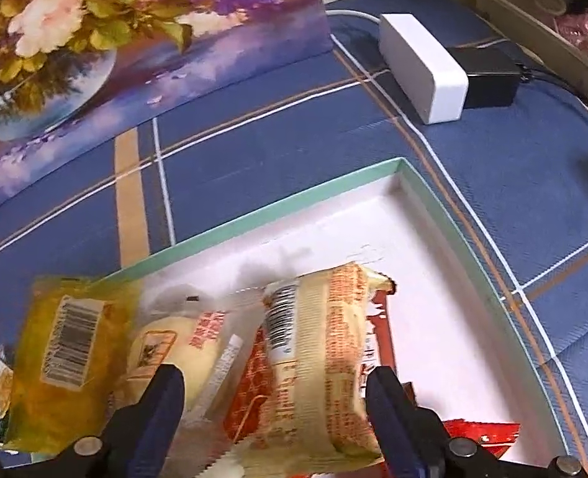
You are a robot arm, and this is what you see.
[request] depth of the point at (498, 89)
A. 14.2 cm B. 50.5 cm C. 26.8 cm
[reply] C
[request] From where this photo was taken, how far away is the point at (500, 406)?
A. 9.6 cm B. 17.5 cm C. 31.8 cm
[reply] B
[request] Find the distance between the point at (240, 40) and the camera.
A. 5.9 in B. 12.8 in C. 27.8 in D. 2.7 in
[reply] B
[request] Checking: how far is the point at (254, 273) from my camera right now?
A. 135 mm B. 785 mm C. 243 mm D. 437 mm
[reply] C
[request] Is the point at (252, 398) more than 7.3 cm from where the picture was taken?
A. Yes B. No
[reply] A
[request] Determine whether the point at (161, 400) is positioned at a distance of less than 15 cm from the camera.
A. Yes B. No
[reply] A
